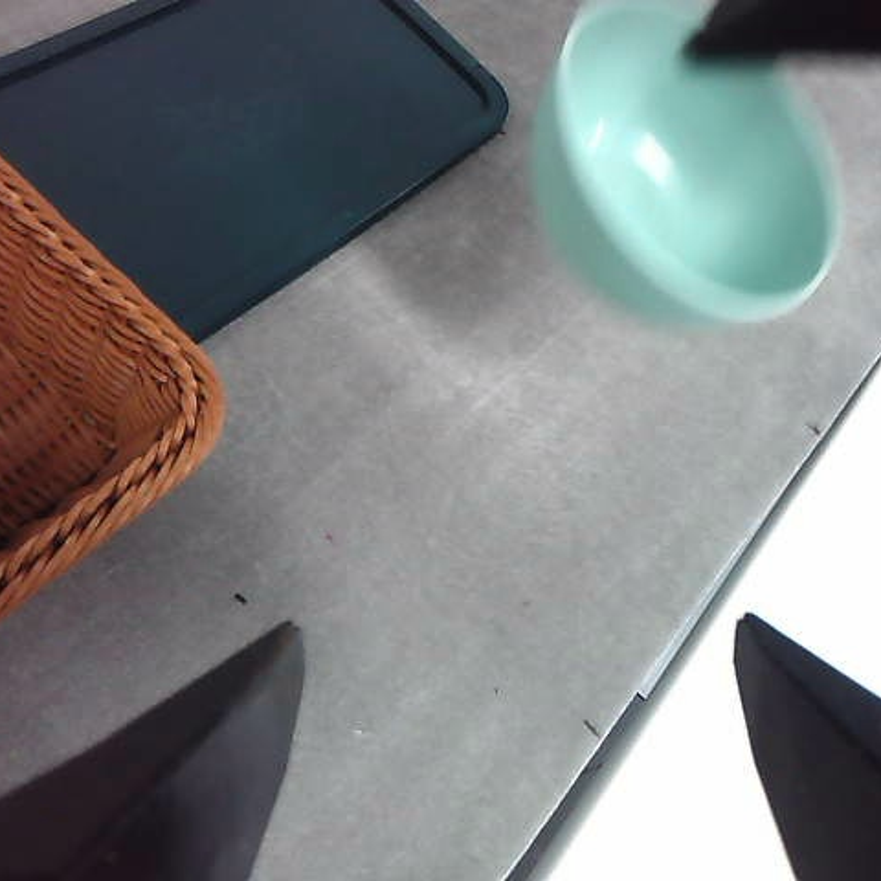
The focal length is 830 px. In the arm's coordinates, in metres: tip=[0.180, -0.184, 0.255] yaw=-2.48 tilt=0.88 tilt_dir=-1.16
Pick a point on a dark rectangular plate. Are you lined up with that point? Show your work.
Dark rectangular plate: at (221, 138)
Where the gripper would land if lowered straight down: (359, 793)
Gap right in the picture ≈ -0.094 m
Gap up in the picture ≈ 0.296 m
Picture right, in the arm's axes = (cos(yaw), sin(yaw)) = (cos(-2.48), sin(-2.48)) = (-0.789, -0.614)
Picture up, in the arm's axes = (-sin(yaw), cos(yaw)) = (0.614, -0.789)
Move = gap right × picture right + gap up × picture up = -0.094 × (-0.789, -0.614) + 0.296 × (0.614, -0.789) = (0.256, -0.176) m
Goal = tip + move = (0.180, -0.184) + (0.256, -0.176) = (0.436, -0.360) m
Distance to move = √(0.256² + (-0.176)²) = 0.311 m
Lined up (within 0.02 m)? 0.311 ≥ 0.02, so no
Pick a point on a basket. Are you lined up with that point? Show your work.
Basket: at (70, 395)
Where the gripper would land if lowered straight down: (359, 793)
Gap right in the picture ≈ -0.128 m
Gap up in the picture ≈ 0.143 m
Picture right, in the arm's axes = (cos(yaw), sin(yaw)) = (cos(-2.48), sin(-2.48)) = (-0.789, -0.614)
Picture up, in the arm's axes = (-sin(yaw), cos(yaw)) = (0.614, -0.789)
Move = gap right × picture right + gap up × picture up = -0.128 × (-0.789, -0.614) + 0.143 × (0.614, -0.789) = (0.189, -0.034) m
Goal = tip + move = (0.180, -0.184) + (0.189, -0.034) = (0.369, -0.218) m
Distance to move = √(0.189² + (-0.034)²) = 0.192 m
Lined up (within 0.02 m)? 0.192 ≥ 0.02, so no
